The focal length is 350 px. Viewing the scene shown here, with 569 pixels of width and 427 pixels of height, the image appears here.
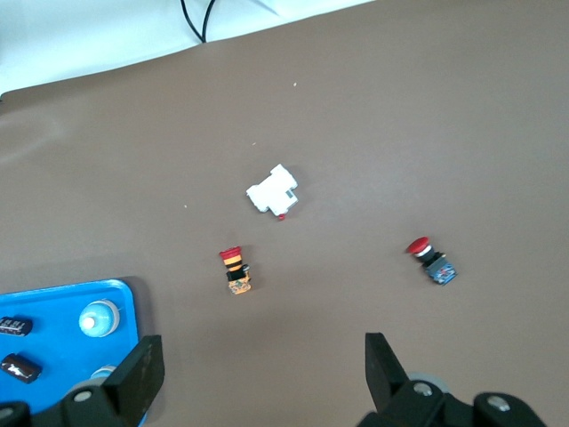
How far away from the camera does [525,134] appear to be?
568 millimetres

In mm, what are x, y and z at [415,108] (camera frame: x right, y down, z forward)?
(221, -182, 587)

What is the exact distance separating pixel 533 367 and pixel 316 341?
357 mm

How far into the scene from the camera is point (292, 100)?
0.607 metres

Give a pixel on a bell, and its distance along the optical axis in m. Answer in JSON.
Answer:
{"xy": [98, 318], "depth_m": 0.586}

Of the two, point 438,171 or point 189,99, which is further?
point 189,99

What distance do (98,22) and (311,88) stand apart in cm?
42.0

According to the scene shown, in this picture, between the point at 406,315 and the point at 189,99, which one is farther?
the point at 189,99

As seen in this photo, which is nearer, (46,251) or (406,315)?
(406,315)

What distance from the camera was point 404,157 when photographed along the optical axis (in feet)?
1.925

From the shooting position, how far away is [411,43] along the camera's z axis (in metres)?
0.590

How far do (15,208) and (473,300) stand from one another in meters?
0.849

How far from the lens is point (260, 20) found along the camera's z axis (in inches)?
24.23

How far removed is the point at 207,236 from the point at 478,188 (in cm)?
47.3

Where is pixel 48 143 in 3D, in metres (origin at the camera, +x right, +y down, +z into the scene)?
(-0.454, -0.136, 0.650)

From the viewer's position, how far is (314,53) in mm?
606

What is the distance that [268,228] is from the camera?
0.606 meters

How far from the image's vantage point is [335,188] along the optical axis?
597mm
